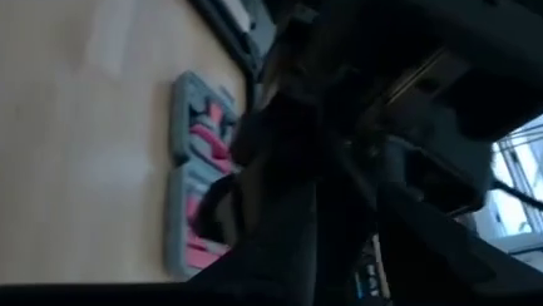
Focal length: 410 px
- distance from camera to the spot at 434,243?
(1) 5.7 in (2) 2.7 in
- 2
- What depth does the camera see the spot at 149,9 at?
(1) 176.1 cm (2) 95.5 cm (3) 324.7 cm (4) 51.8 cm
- 4
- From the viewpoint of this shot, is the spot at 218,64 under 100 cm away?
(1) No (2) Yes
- 2
